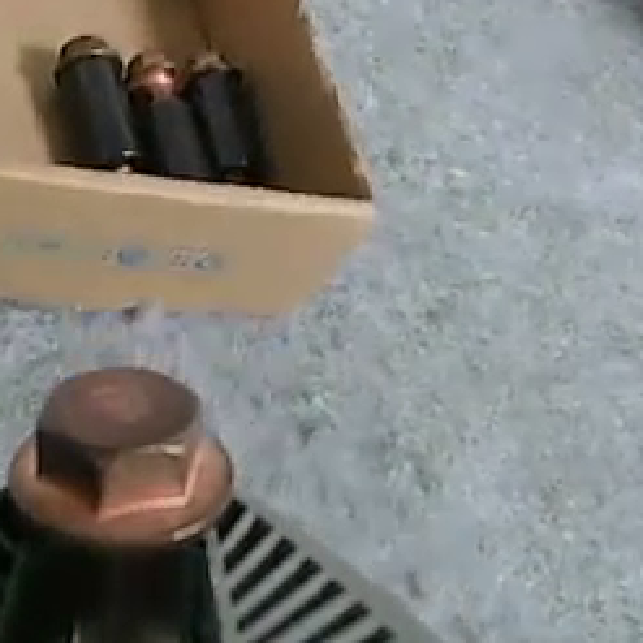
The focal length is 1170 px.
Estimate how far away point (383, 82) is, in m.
0.426
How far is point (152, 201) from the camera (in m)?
0.279
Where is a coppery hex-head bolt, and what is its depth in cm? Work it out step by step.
Location: (121, 467)
Endpoints: (16, 456), (227, 456)
Size in the image = 227 - 16 = 211 px
Real size ~ 2.2 cm
Depth = focal length * real size / size in the image = 1170 * 2.2 / 211 = 12.2 cm
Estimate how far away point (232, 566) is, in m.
0.109
